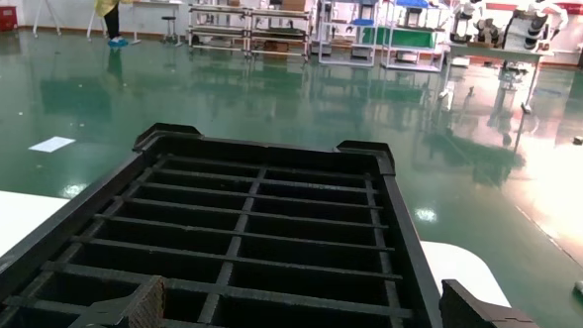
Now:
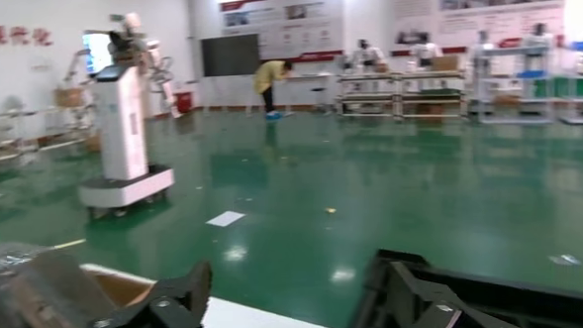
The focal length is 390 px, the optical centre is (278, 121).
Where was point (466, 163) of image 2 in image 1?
[301, 96]
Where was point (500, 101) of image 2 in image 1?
[336, 44]
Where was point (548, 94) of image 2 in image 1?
[374, 41]
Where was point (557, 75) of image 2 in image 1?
[382, 26]
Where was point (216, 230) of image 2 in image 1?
[40, 156]
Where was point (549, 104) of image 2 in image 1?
[374, 50]
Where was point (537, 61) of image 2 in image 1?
[368, 11]
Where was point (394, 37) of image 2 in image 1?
out of view
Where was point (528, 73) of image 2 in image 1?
[360, 21]
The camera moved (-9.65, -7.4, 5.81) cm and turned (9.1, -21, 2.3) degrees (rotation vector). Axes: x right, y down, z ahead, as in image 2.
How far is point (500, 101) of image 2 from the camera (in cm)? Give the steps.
Match in image 1: (336, 44)
Lens distortion: small
With the camera's turn undone = (336, 44) rotated by (-9.1, 21, -2.3) degrees = (493, 96)
Disparity in x = 493 - 500 = -7 px, too small to triangulate
Depth: about 572.4 cm
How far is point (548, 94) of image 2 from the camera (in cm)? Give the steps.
Match in image 1: (374, 41)
Lens distortion: small
With the camera's turn undone = (374, 41) rotated by (-9.1, 21, -2.3) degrees = (542, 89)
Disparity in x = 542 - 548 = -6 px, too small to triangulate
Depth: about 515.4 cm
